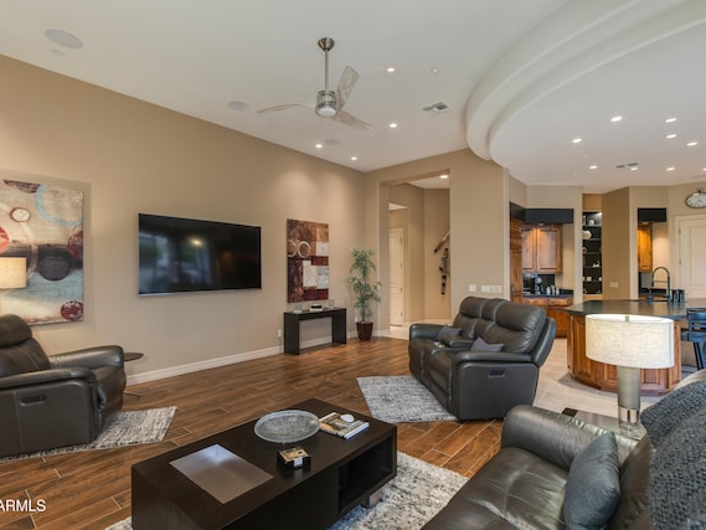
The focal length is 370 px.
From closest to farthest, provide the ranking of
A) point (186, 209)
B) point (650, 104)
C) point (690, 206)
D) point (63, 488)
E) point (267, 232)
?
point (63, 488) < point (650, 104) < point (186, 209) < point (267, 232) < point (690, 206)

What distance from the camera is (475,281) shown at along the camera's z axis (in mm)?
6462

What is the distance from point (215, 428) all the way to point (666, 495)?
3.35 metres

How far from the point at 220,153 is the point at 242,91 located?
4.16 ft

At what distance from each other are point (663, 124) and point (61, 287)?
280 inches

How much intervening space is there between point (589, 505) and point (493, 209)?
5.59 meters

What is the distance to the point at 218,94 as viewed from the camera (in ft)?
14.9

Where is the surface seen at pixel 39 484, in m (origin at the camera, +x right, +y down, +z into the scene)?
(-2.09, 1.46, 2.44)

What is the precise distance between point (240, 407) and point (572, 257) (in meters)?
7.36

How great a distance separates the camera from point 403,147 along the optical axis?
6432 mm

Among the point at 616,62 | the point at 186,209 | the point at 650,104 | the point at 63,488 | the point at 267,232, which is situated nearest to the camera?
the point at 63,488

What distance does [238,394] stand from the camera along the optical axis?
4.21m

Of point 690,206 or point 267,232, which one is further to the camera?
point 690,206

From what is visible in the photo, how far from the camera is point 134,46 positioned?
3.57 meters

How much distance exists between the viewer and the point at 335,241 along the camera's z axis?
23.8 feet

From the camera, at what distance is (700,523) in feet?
1.76

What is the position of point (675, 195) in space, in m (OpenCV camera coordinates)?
(6.97, -1.50, 7.90)

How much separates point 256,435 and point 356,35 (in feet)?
11.3

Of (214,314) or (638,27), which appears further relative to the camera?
(214,314)

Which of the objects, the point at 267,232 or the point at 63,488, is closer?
the point at 63,488

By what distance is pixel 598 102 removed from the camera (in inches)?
146

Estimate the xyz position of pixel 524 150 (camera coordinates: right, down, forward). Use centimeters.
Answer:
(250, -166, 533)

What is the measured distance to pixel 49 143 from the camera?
3.99 metres
